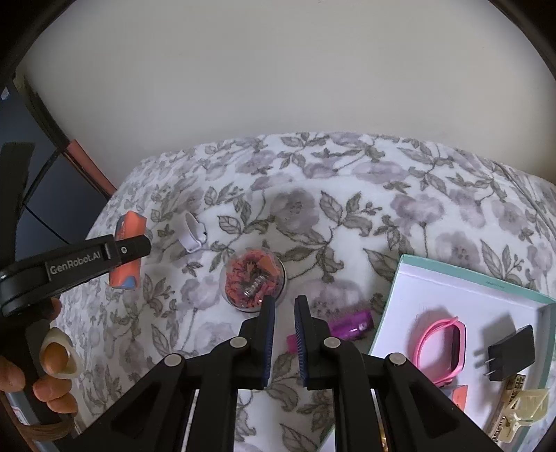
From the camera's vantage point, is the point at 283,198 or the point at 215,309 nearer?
the point at 215,309

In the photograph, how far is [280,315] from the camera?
0.208 metres

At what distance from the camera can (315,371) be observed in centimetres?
6.5

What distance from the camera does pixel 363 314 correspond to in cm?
17.3

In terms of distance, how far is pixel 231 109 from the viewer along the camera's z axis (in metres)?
0.390

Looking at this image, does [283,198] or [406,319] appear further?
[283,198]

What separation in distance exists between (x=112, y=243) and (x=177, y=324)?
17.9cm

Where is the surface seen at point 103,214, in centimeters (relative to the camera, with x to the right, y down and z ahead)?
(-61.4, -10.5, 53.8)

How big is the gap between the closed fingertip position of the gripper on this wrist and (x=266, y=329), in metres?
0.043

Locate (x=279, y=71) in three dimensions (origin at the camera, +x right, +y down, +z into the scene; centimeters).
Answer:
(-0.5, -30.5, 28.6)

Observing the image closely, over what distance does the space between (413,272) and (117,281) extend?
267 millimetres

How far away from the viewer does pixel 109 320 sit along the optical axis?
0.919 feet

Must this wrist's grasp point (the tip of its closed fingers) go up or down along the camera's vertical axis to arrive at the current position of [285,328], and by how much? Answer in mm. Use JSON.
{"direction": "down", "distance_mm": 46}

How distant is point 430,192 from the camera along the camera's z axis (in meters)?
0.219

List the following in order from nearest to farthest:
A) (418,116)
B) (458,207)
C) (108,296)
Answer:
(458,207) < (418,116) < (108,296)

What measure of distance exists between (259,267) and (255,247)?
0.058 metres

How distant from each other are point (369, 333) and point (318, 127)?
354mm

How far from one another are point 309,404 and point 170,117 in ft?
2.243

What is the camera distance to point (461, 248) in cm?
17.4

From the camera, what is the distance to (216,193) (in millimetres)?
344

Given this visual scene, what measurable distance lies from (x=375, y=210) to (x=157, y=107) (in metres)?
0.624

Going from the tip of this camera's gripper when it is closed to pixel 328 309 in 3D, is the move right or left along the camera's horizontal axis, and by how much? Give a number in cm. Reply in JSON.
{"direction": "right", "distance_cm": 4.3}

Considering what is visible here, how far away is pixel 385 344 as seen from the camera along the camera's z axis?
0.159 meters

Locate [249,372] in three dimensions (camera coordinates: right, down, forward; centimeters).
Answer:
(-1.2, 4.6, 6.7)

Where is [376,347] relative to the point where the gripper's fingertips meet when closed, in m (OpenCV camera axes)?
(0.083, 0.055, 0.031)

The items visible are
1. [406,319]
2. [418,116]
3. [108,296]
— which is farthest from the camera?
[108,296]

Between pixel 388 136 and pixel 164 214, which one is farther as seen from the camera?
pixel 164 214
